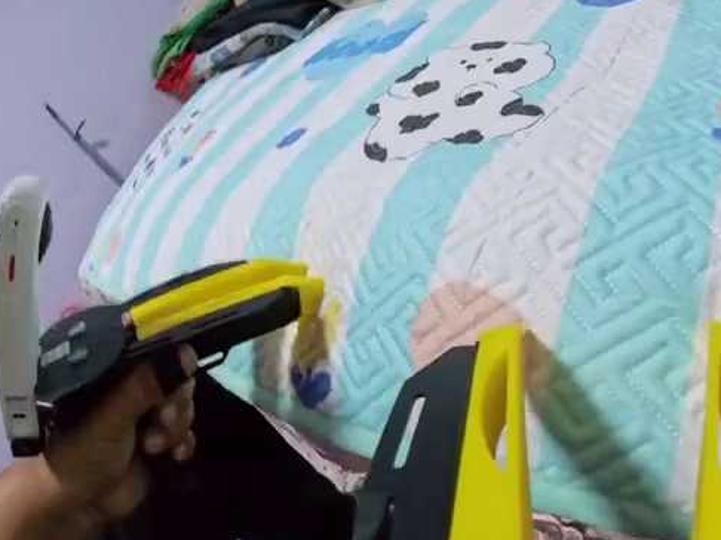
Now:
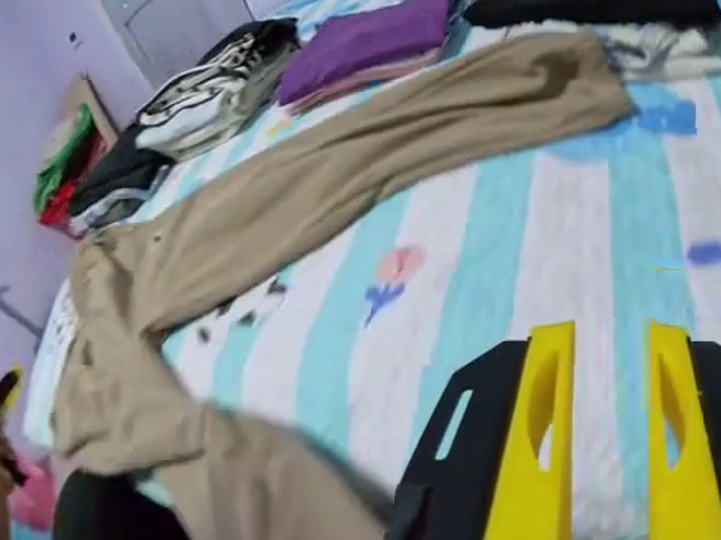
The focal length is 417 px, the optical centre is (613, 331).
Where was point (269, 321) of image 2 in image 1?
[514, 140]
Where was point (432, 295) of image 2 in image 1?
out of view
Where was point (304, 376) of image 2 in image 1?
[602, 217]
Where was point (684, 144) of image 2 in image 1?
out of view
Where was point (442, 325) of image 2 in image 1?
out of view
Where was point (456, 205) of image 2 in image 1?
out of view
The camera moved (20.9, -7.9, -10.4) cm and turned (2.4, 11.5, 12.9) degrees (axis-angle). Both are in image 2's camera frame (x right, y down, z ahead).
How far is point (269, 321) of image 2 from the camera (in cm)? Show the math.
Match in image 1: (514, 140)
Lens distortion: too large to triangulate
Depth by eye ≈ 33.6 cm
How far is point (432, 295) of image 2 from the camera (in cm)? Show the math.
Match in image 1: out of view, so can't triangulate
Depth by eye ≈ 32.8 cm
